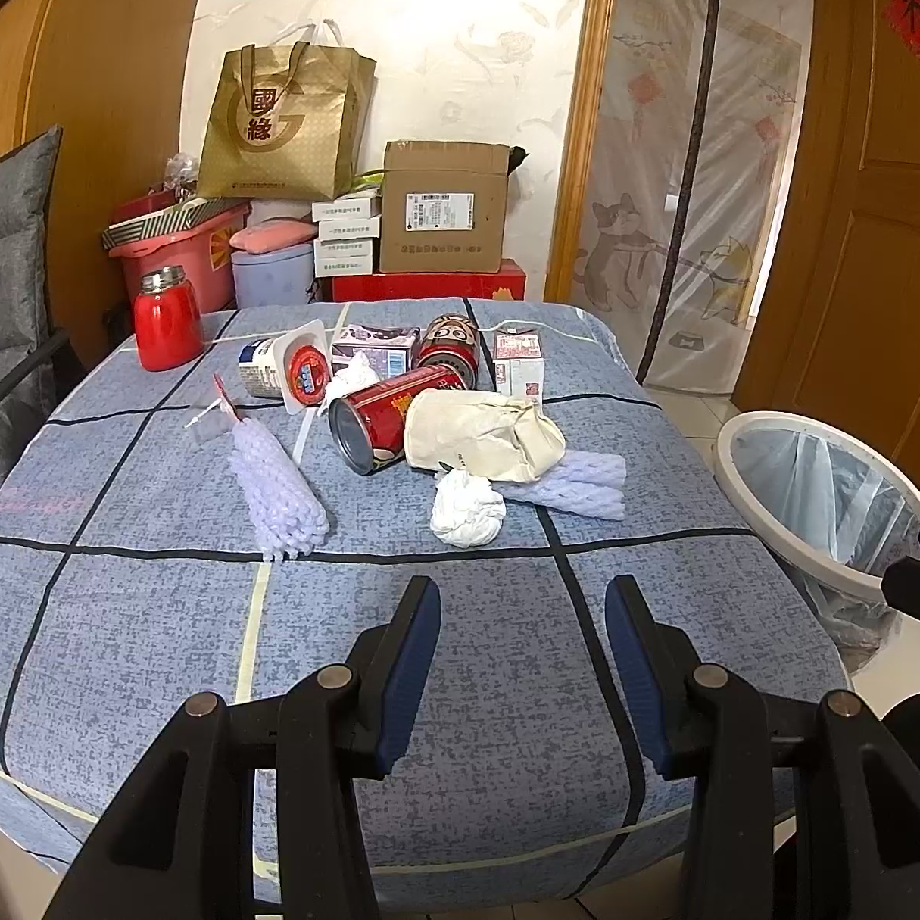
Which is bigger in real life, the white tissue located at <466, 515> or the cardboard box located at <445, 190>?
the cardboard box

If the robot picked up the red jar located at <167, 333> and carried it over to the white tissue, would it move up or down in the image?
down

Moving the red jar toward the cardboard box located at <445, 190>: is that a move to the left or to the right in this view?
right

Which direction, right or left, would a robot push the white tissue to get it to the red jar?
left

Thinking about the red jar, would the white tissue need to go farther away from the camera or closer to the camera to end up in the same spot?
farther

